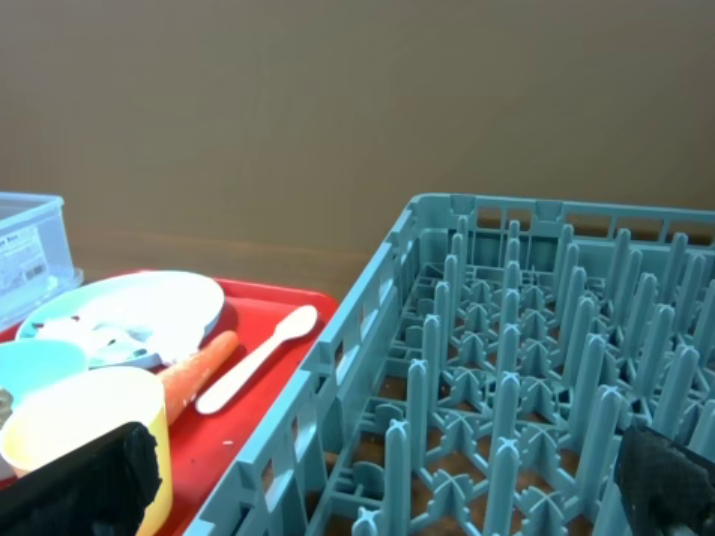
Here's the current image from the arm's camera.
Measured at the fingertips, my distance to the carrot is 326 mm.
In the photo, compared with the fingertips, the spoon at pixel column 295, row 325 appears higher.
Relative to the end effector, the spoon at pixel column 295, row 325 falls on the left.
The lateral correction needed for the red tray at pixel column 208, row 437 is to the left.
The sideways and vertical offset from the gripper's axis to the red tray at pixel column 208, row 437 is 129 mm to the left and 184 mm down.
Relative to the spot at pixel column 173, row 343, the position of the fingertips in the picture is lower.
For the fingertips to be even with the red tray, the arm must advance 195 mm.
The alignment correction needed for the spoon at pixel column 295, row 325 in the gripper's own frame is 90 mm to the left and 174 mm down.
